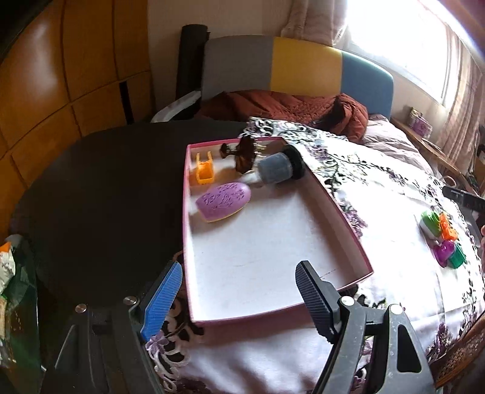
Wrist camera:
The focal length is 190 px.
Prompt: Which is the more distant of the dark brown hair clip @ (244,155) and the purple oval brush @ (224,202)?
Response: The dark brown hair clip lies farther out.

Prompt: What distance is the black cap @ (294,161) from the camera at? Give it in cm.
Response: The black cap @ (294,161) sits about 25.0 centimetres away.

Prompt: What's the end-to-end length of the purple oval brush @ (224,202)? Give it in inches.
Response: Around 2.8 inches, longest side.

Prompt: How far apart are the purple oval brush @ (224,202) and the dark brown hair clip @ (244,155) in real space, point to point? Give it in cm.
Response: They're about 9.2 centimetres apart.

